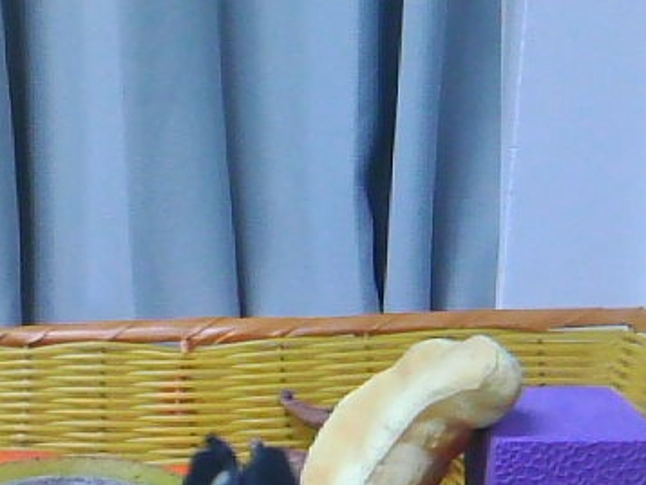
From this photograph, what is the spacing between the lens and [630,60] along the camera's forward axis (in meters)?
0.63

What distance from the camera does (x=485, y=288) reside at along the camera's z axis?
66.8 centimetres

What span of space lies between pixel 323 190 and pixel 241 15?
0.14 meters

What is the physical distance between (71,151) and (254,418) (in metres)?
0.29

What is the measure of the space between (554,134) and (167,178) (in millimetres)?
270

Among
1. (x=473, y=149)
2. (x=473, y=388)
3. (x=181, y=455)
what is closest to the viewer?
(x=473, y=388)

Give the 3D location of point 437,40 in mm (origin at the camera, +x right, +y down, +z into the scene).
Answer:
(76, -135, 611)

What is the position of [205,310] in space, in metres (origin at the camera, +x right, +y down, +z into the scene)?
(-0.087, 0.050, 0.647)

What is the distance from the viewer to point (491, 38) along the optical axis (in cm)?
63.4

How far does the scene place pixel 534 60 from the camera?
621mm

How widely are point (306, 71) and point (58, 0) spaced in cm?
18.1

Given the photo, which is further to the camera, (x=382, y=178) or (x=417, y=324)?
(x=382, y=178)

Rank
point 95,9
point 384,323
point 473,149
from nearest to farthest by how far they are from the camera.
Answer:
point 384,323 < point 95,9 < point 473,149

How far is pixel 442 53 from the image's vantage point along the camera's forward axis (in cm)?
61.7

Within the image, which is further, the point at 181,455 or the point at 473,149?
the point at 473,149

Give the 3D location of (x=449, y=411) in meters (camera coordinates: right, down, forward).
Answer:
(0.045, 0.061, 0.323)

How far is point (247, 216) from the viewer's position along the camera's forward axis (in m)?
0.65

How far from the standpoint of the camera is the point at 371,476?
32.5 centimetres

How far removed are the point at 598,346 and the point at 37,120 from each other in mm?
407

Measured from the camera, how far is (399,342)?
458 millimetres

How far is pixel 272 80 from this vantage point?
24.86 inches

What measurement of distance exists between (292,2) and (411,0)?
3.20 inches

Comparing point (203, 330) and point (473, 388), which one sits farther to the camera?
point (203, 330)
